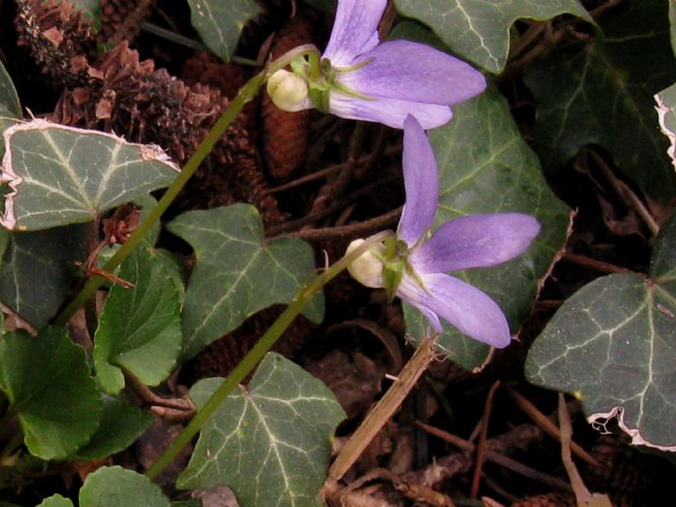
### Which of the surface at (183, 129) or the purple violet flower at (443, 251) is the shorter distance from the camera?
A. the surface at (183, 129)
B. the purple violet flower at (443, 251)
B

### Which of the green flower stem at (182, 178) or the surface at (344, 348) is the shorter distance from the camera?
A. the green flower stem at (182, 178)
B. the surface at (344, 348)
A

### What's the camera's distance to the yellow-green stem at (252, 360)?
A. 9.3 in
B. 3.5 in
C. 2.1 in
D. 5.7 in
D

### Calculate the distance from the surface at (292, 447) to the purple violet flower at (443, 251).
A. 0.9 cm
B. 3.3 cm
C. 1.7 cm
B

